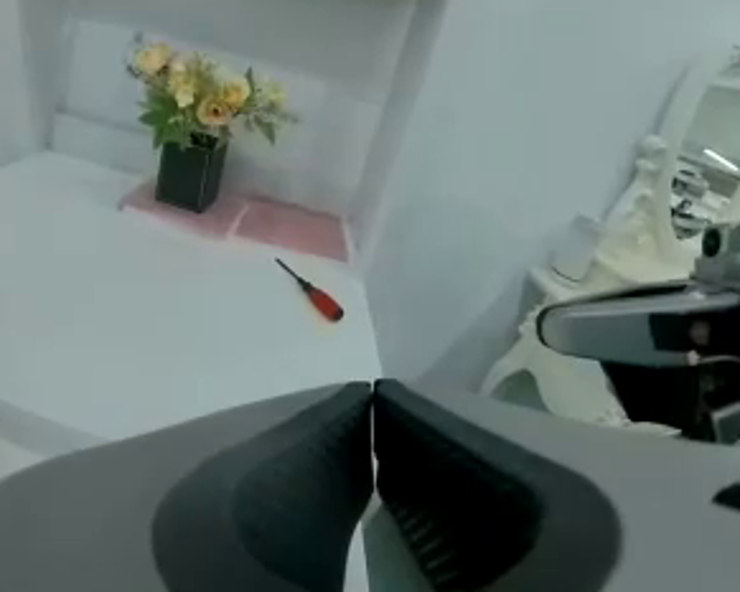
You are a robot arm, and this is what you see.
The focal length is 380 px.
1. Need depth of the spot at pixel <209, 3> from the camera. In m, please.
approx. 0.572 m
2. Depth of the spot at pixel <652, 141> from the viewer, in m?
approx. 0.824 m
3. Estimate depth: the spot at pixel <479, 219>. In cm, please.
approx. 91.4 cm
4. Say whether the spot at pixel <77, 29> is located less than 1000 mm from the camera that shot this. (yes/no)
yes
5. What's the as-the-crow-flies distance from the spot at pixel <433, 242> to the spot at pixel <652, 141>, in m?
approx. 0.661 m
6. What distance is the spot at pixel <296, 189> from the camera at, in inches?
approx. 31.6 in
